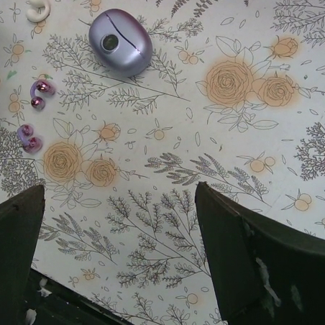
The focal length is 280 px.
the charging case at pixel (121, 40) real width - 63 millimeters.
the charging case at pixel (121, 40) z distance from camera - 244 millimeters.
